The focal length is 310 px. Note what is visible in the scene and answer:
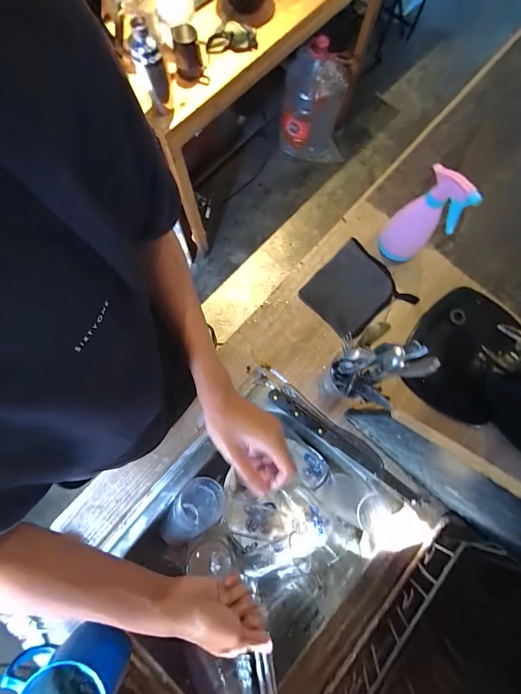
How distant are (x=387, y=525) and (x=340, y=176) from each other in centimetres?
174.1

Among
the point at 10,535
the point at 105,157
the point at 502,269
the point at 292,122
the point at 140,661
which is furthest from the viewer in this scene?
the point at 292,122

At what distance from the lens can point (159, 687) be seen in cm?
47.1

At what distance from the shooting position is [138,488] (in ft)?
1.75

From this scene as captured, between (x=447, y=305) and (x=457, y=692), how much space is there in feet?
1.97

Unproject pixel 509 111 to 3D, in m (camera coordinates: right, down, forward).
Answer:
(0.559, -0.527, 0.695)

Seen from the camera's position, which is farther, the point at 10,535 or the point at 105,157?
the point at 10,535

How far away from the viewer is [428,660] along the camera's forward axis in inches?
17.83

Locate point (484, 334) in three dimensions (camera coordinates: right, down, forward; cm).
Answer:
(42.4, -2.3, 58.7)

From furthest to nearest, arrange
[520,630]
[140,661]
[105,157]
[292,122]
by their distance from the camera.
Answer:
[292,122] > [140,661] > [520,630] > [105,157]

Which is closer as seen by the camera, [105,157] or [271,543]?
[105,157]

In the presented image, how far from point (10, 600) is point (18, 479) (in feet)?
0.66

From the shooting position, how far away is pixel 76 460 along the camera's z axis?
1.076 ft

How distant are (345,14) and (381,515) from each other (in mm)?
1731

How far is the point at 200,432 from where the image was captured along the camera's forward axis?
554 mm

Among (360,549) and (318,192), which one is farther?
(318,192)

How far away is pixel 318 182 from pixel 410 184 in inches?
47.96

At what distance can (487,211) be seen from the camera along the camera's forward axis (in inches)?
24.90

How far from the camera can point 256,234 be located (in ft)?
5.76

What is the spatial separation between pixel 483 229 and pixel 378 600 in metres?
0.71

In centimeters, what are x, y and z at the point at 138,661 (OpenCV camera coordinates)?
(-19.0, 48.9, 48.2)

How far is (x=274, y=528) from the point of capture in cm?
61.8

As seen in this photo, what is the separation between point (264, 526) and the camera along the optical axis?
62.0 centimetres
